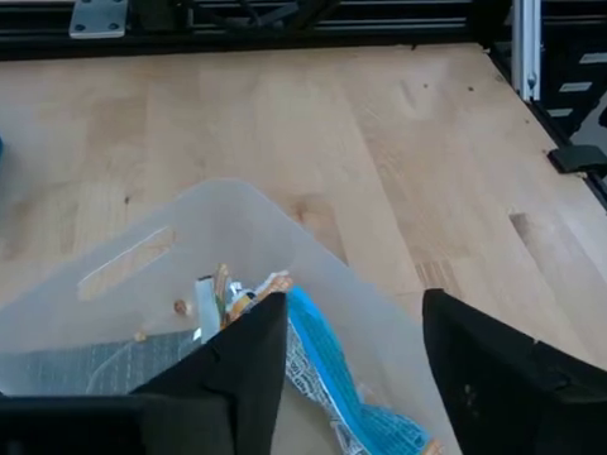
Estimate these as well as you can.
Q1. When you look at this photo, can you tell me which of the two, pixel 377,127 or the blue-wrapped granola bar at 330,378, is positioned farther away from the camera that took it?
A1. pixel 377,127

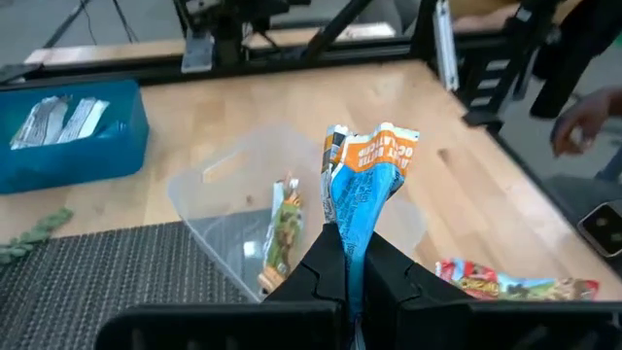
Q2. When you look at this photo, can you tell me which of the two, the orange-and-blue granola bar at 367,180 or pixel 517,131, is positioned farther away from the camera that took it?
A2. pixel 517,131

